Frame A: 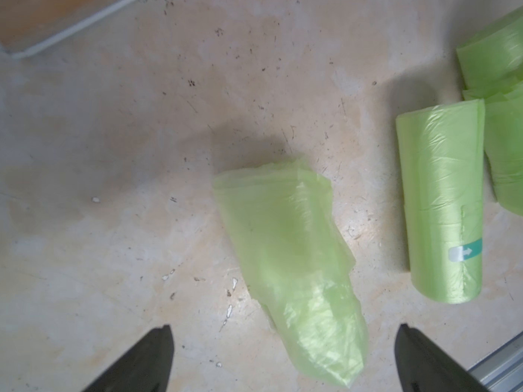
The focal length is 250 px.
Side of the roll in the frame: right.
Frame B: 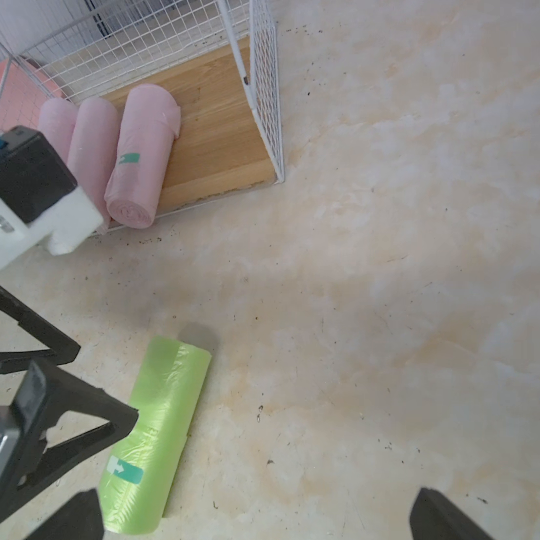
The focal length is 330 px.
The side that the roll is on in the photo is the left.
